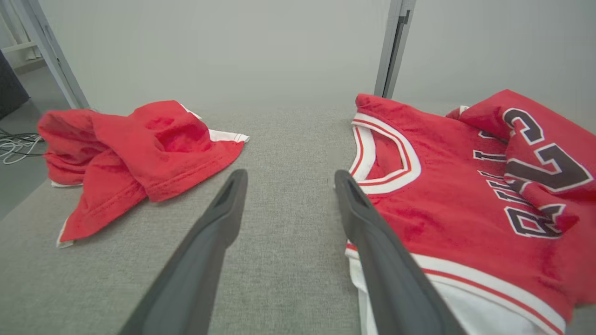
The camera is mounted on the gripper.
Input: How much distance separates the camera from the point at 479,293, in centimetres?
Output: approx. 14.7 centimetres
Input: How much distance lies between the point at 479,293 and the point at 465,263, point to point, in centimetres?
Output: approx. 2.1 centimetres
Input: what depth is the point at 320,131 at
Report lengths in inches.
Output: approx. 13.3 inches
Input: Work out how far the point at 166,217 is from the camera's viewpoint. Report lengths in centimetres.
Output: approx. 22.3 centimetres
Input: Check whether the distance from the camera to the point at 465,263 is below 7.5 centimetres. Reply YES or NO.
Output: NO
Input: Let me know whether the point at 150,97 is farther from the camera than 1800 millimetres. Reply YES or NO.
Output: NO
